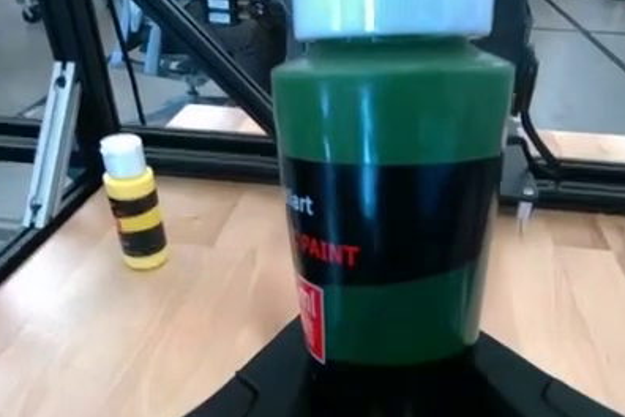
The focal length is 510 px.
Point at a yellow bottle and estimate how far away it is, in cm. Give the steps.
Pixel: (131, 187)
Endpoints: (117, 135), (150, 267)
Apparent size = sqrt((150 - 117)**2 + (267 - 135)**2) = 136 px
Physical size ~ 10.0 cm
Distance = focal length * physical size / apparent size = 510 * 10.0 / 136 = 37.5 cm
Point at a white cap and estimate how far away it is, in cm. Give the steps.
Pixel: (355, 0)
Endpoints: (294, 3), (493, 3)
Apparent size = 493 - 294 = 199 px
Physical size ~ 2.5 cm
Distance = focal length * physical size / apparent size = 510 * 2.5 / 199 = 6.4 cm
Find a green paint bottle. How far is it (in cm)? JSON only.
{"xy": [393, 95], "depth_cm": 5.9}
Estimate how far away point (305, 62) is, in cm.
6.5
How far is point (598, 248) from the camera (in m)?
0.43
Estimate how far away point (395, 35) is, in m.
0.06
